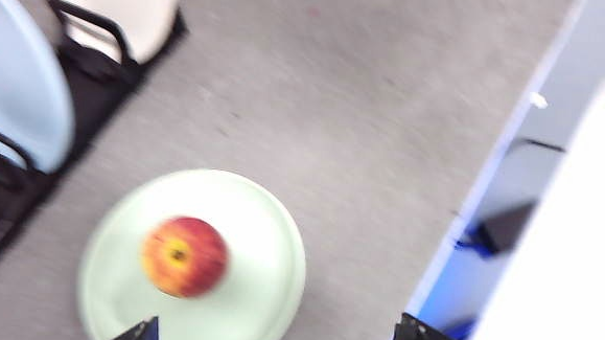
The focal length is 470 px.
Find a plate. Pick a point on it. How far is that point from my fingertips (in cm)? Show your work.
Where the fingertips would meet: pixel (278, 331), depth: about 13.3 cm
Plate: pixel (250, 297), depth: about 43.0 cm
Ahead = object depth - fingertip depth = 43.0 - 13.3 = 29.7 cm
Right of the fingertips: about -2.5 cm
Down from the fingertips: about 3.0 cm
Distance = sqrt(ahead^2 + right^2 + down^2) = sqrt(29.7^2 + (-2.5)^2 + 3.0^2) = 30.0 cm
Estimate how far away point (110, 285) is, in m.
0.448
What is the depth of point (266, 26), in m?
0.548
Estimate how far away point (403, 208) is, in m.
0.445
